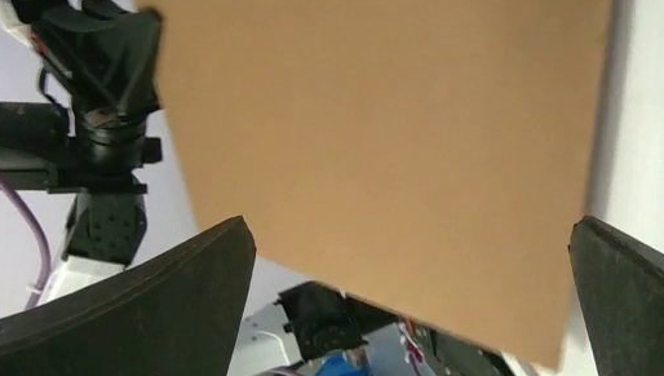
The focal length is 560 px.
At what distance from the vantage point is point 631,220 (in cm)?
27.3

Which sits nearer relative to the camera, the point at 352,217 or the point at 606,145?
the point at 606,145

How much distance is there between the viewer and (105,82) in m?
0.422

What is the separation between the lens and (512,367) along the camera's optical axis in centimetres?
47.1

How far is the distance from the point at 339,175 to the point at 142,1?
17.1 centimetres

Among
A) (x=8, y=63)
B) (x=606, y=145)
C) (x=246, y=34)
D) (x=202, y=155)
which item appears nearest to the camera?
(x=606, y=145)

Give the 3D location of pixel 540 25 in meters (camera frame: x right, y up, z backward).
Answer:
(0.093, 0.073, -0.237)

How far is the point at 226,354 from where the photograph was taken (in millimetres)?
133

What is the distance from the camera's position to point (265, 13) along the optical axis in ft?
1.049

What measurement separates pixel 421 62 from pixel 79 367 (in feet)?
0.758

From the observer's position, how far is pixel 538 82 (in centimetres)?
25.0

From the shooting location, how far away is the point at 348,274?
0.394 metres

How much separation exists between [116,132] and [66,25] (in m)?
0.087

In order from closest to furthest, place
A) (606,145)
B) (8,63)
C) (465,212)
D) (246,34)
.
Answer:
1. (606,145)
2. (465,212)
3. (246,34)
4. (8,63)

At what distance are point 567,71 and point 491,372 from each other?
14.61 inches

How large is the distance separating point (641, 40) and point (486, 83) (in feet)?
0.239

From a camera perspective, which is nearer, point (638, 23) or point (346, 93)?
point (638, 23)

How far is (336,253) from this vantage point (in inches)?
15.30

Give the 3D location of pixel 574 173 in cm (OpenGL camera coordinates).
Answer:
(12.0, 0.7, -26.3)

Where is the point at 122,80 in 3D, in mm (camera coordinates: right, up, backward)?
(-146, 77, -415)

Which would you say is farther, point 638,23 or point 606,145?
point 606,145

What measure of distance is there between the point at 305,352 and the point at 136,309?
61.2 centimetres

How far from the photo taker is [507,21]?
24.4 cm
